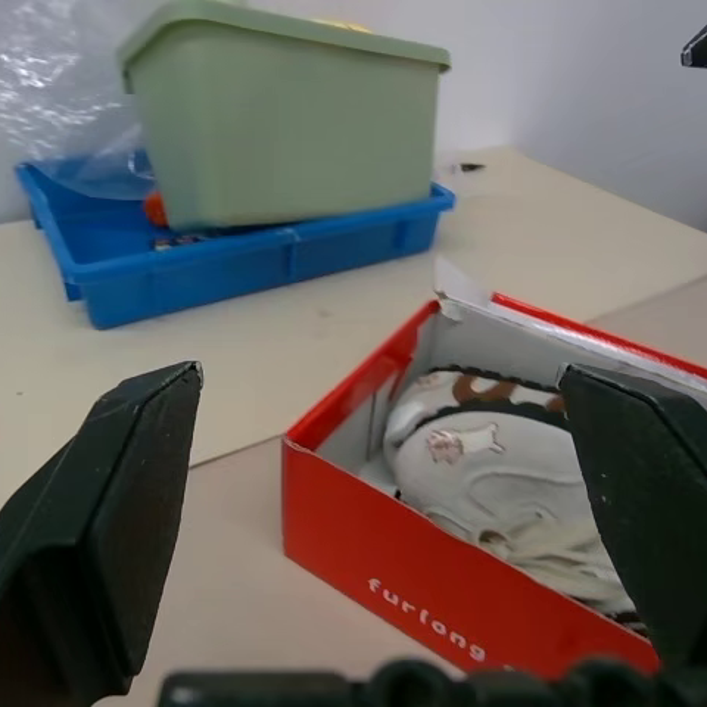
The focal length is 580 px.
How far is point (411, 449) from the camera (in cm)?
26.2
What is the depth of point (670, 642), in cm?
7.0
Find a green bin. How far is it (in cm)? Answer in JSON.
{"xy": [231, 143], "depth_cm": 43.0}
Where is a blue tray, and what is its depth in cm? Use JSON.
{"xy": [125, 280], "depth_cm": 42.2}
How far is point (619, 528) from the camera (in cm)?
8.2
